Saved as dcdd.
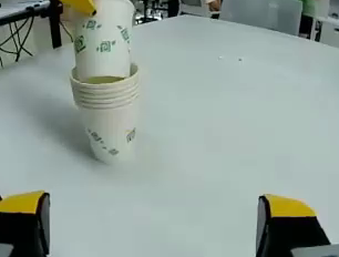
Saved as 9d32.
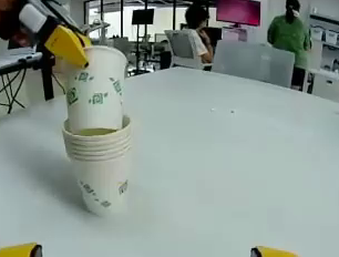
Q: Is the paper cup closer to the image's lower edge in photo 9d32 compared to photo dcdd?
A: yes
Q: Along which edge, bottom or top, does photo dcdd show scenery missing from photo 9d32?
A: bottom
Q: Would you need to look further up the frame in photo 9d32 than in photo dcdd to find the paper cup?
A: no
